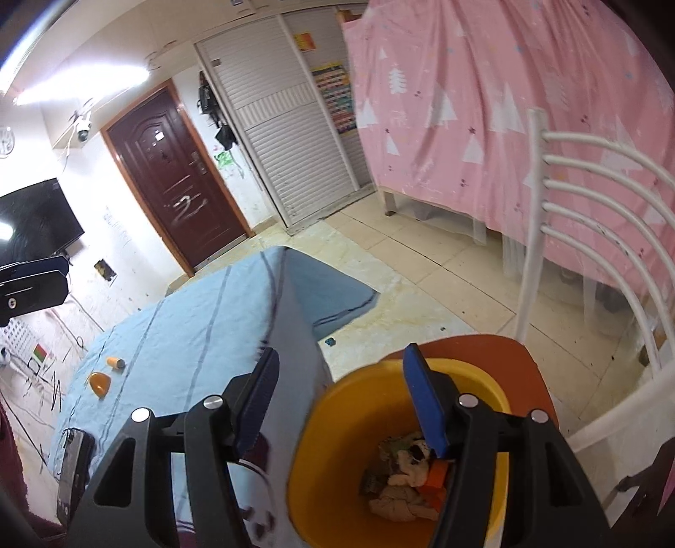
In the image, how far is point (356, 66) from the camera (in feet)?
4.021

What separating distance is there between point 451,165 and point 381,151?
0.563 meters

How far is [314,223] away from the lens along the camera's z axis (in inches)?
91.01

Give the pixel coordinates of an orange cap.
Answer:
[100,382]

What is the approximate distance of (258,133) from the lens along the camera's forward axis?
5.695 ft

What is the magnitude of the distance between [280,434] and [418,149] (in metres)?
1.455

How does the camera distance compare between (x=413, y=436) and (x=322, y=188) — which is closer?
(x=413, y=436)

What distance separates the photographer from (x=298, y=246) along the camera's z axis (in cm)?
207.9

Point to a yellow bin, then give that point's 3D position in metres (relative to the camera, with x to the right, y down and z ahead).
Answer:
[338, 426], at (-0.001, 0.174, 0.292)

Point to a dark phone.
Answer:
[74, 472]

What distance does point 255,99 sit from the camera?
1.574m

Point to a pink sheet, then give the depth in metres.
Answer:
(506, 106), 0.673 metres

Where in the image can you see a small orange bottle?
(115,363)

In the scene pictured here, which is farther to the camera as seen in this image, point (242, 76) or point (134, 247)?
point (134, 247)

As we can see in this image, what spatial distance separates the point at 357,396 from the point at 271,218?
8.826ft

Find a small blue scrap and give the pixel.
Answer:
[330, 342]

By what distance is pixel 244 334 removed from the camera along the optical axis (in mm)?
230

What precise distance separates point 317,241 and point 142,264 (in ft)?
6.206

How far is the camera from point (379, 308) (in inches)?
49.98

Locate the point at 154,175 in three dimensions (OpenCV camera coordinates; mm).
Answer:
(-1880, -1142, 1966)

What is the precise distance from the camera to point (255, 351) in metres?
0.209

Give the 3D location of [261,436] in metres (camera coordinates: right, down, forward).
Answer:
(-0.054, 0.105, 0.156)

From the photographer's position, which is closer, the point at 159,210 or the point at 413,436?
the point at 413,436
